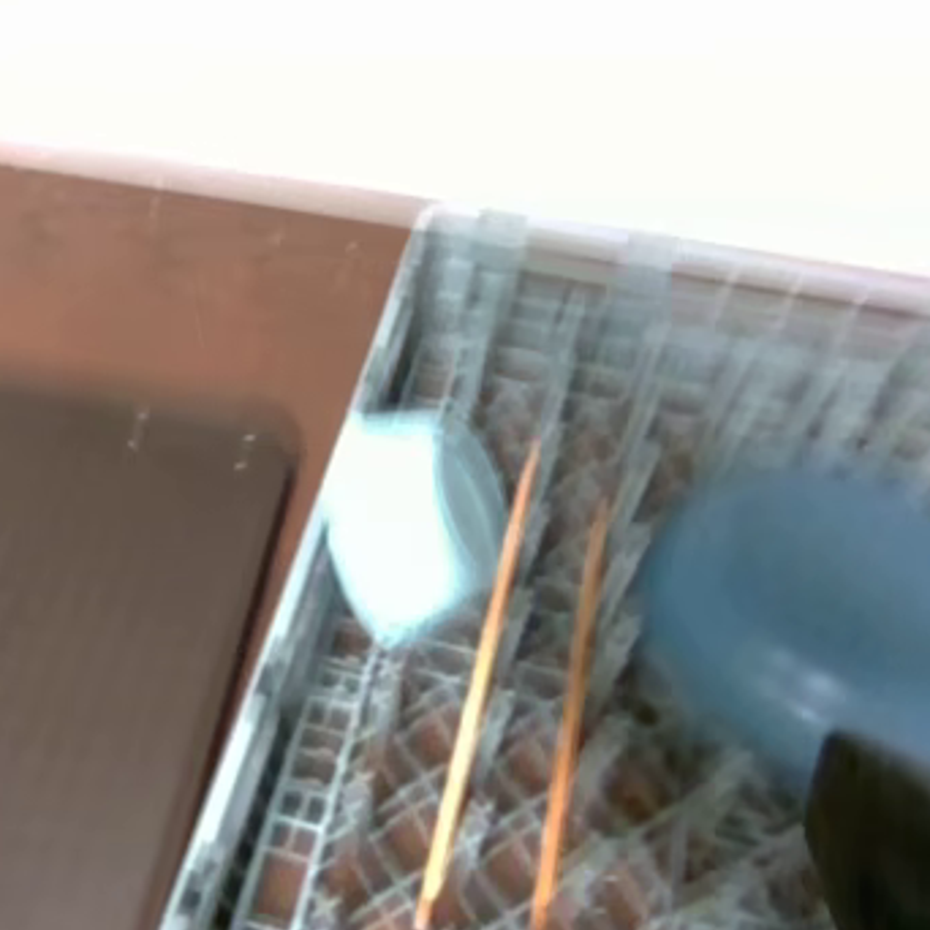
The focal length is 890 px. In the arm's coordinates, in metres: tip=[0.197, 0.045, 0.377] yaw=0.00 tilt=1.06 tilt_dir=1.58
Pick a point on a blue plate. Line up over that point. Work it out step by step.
Blue plate: pixel (836, 610)
Spot straight below the gripper: below the picture
Error right in the picture ≈ 0.215 m
Error up in the picture ≈ 0.168 m
Picture right, in the arm's axes = (cos(yaw), sin(yaw)) = (cos(0.00), sin(0.00)) = (1.000, 0.000)
Picture up, in the arm's axes = (-sin(yaw), cos(yaw)) = (0.000, 1.000)
Move = error right * picture right + error up * picture up = 0.215 * (1.000, 0.000) + 0.168 * (0.000, 1.000) = (0.215, 0.168) m
Goal = tip + move = (0.197, 0.045) + (0.215, 0.168) = (0.412, 0.213) m
Distance to move = sqrt(0.215^2 + 0.168^2) = 0.273 m
Lined up before moving (within 0.02 m)? 0.273 >= 0.02, so no
